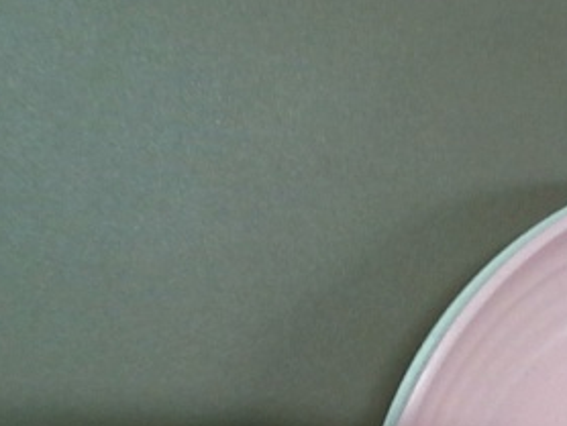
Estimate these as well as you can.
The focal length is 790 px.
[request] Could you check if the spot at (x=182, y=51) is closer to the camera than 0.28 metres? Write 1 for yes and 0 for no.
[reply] 1
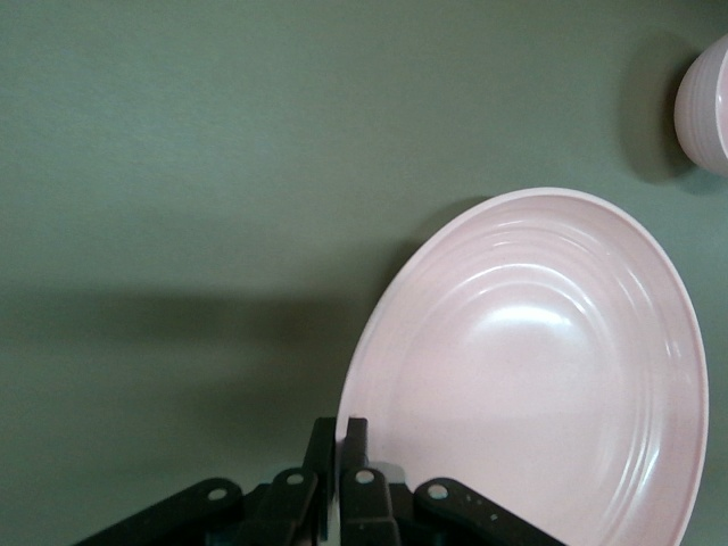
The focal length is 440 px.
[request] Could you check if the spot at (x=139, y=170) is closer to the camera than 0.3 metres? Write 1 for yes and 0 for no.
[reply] 1
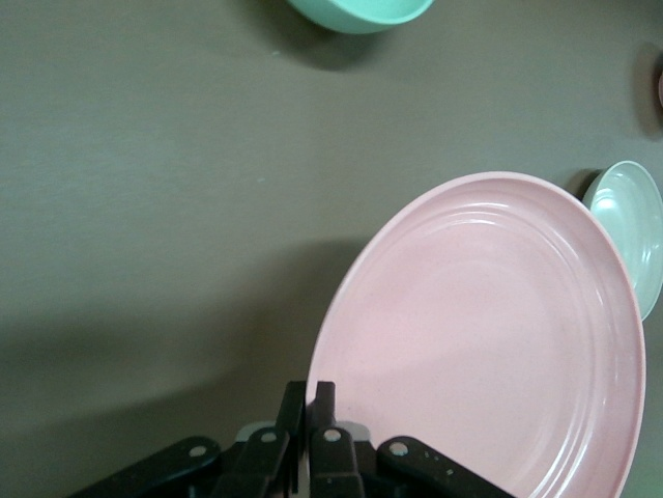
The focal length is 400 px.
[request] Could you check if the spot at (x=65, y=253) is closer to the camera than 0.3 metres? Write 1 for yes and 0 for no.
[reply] 1
